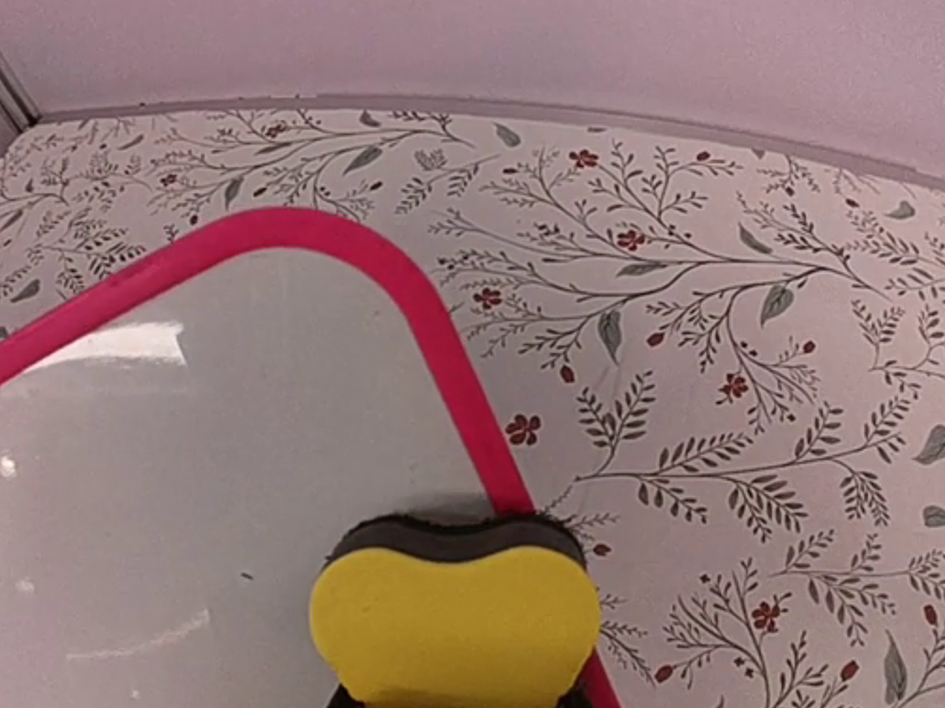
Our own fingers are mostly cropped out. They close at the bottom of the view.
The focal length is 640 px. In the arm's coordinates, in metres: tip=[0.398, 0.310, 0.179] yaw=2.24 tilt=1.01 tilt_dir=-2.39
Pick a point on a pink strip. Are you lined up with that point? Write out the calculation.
Pink strip: at (267, 230)
Spot straight below the gripper: (460, 696)
Offset right in the image ≈ -0.016 m
Offset up in the image ≈ 0.052 m
Image right, in the arm's axes = (cos(yaw), sin(yaw)) = (cos(2.24), sin(2.24)) = (-0.620, 0.784)
Image up, in the arm's axes = (-sin(yaw), cos(yaw)) = (-0.784, -0.620)
Move = offset right × image right + offset up × image up = -0.016 × (-0.620, 0.784) + 0.052 × (-0.784, -0.620) = (-0.031, -0.045) m
Goal = tip + move = (0.398, 0.310) + (-0.031, -0.045) = (0.367, 0.265) m
Distance to move = √((-0.031)² + (-0.045)²) = 0.055 m
Lined up (within 0.02 m)? 0.055 ≥ 0.02, so no
